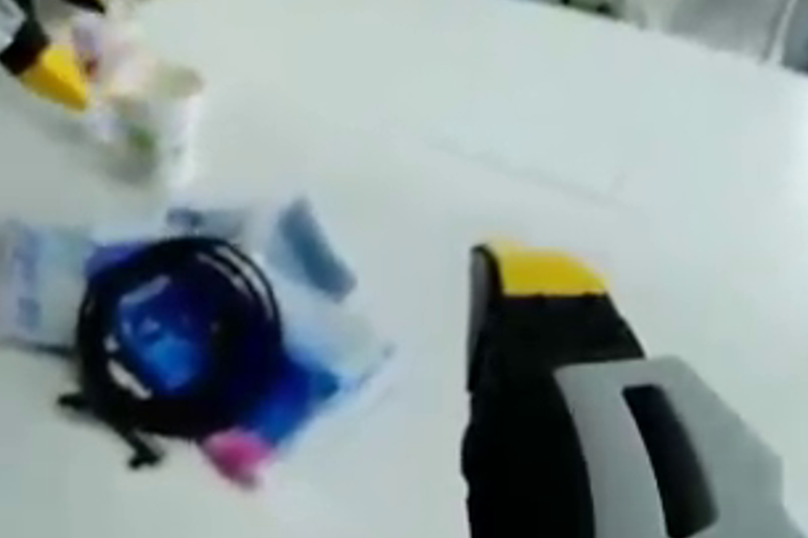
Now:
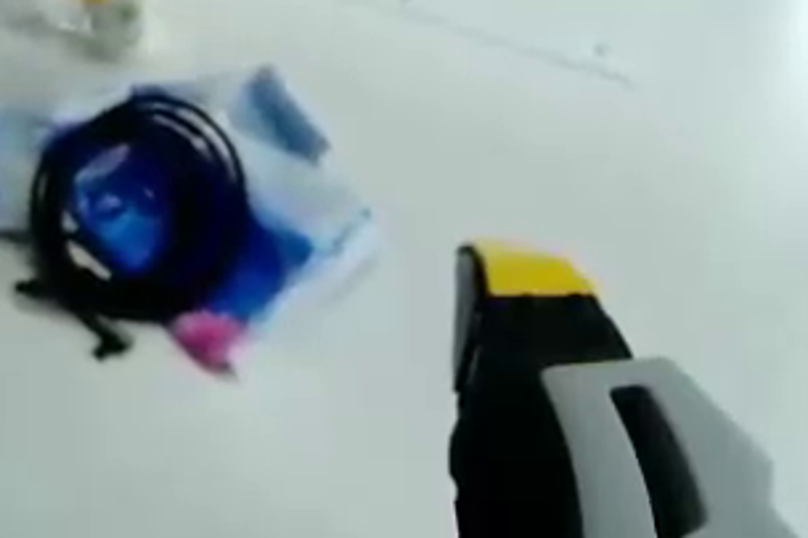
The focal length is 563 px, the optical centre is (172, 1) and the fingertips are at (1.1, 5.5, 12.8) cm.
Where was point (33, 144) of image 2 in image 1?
[78, 267]
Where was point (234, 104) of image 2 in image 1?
[269, 239]
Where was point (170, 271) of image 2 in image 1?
[206, 395]
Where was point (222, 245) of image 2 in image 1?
[255, 375]
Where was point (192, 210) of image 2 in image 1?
[228, 342]
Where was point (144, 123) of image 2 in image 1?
[187, 260]
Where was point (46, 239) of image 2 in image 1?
[90, 358]
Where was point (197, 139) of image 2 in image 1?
[236, 277]
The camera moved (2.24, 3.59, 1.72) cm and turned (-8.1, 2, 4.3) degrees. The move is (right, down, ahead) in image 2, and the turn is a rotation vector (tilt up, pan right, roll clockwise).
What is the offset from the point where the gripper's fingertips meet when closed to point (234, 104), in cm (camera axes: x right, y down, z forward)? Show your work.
Match in image 1: (269, 239)
Lens distortion: too large to triangulate
Depth by eye ≈ 36.2 cm
Right of the camera = (x - centre x) * depth / focal length = (234 - 172) * 36.2 / 563 = 4.0 cm
Down from the camera = (y - centre y) * depth / focal length = (104 - 1) * 36.2 / 563 = 6.6 cm
Offset = (right, down, depth) - fingertips = (4.0, 6.6, 36.2) - (1.1, 5.5, 12.8) = (2.9, 1.1, 23.4) cm
Would the fingertips close on that exact spot? no
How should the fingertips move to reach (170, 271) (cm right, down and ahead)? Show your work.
Match in image 1: (206, 395)
Lens distortion: too large to triangulate
Depth by eye ≈ 23.2 cm
Right of the camera ≈ -0.1 cm
Down from the camera ≈ 12.1 cm
Offset = (right, down, depth) - fingertips = (-0.1, 12.1, 23.2) - (1.1, 5.5, 12.8) = (-1.2, 6.6, 10.4) cm
Would the fingertips close on that exact spot? no
